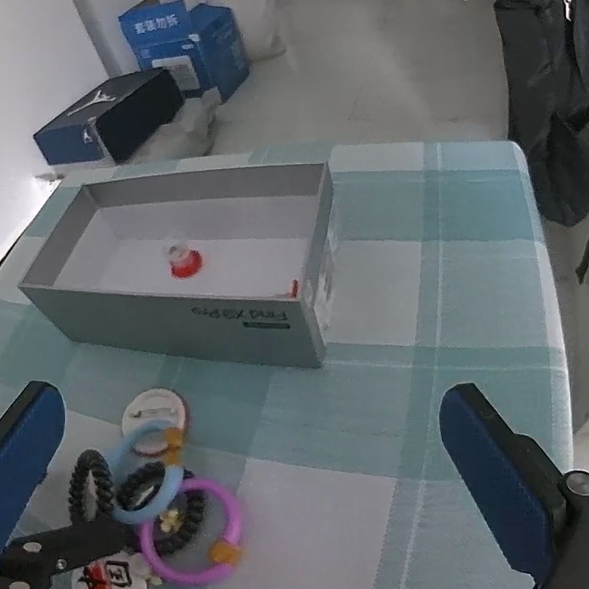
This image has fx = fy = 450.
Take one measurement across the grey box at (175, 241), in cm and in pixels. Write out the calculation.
Physical size ~ 11.9 cm
Edge pixels: (175, 356), (176, 169)
Size in pixels = sqrt((176 - 175)**2 + (356 - 169)**2) = 187 px
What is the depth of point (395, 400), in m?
0.21
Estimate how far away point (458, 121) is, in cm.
105.4
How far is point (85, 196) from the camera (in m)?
0.31
